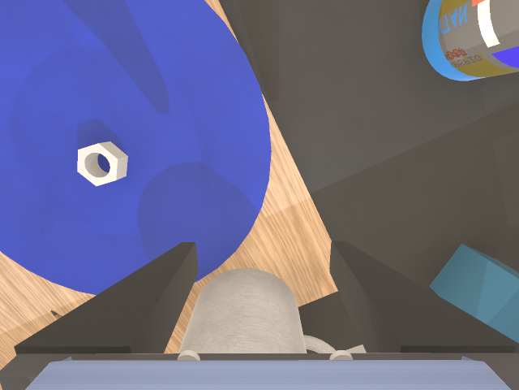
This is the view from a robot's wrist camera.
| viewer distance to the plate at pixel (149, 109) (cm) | 16.7 |
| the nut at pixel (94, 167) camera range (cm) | 17.2 |
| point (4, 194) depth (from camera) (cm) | 17.9 |
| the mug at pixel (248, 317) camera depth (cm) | 15.6 |
